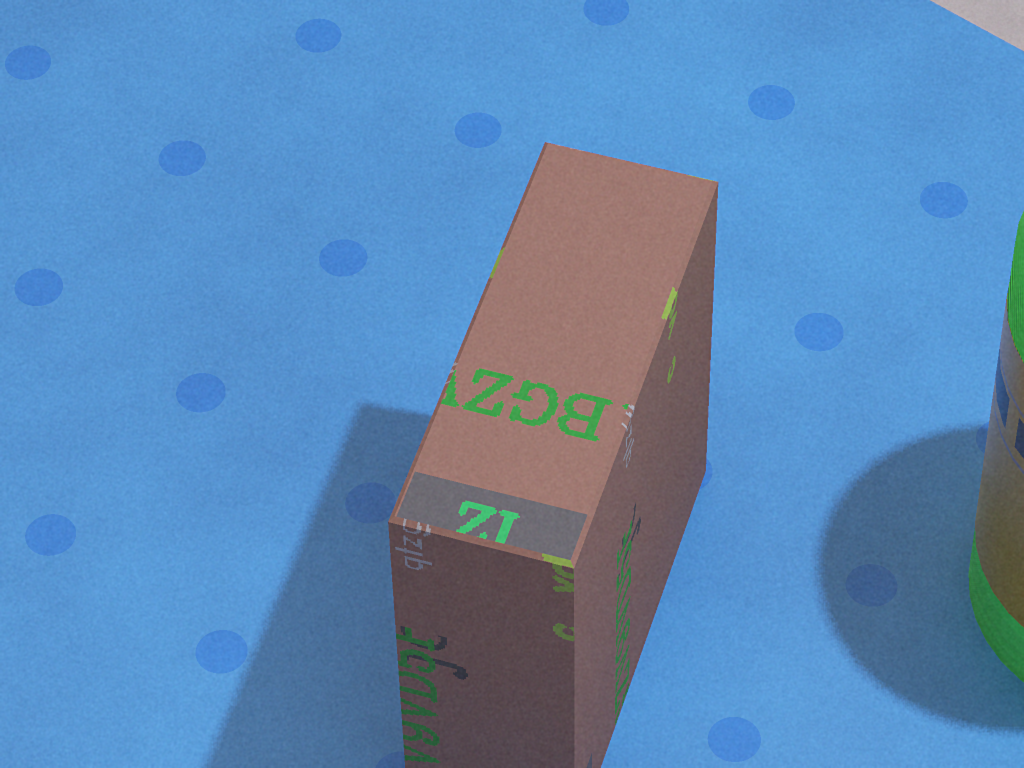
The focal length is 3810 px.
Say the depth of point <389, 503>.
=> roughly 682 millimeters
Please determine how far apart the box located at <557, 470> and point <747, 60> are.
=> roughly 182 millimeters
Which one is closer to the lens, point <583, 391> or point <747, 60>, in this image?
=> point <583, 391>
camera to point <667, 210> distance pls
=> roughly 616 millimeters
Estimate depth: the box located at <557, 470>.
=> roughly 585 millimeters
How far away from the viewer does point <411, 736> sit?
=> roughly 628 millimeters
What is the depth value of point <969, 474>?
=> roughly 684 millimeters
